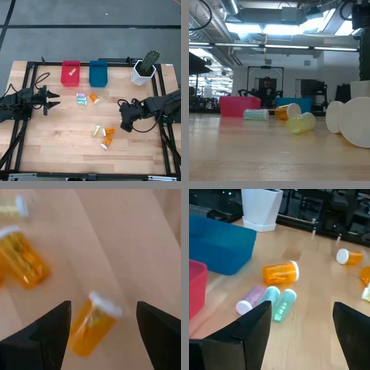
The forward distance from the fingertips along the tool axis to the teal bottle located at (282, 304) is 15.5 cm.
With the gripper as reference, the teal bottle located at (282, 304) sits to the left.
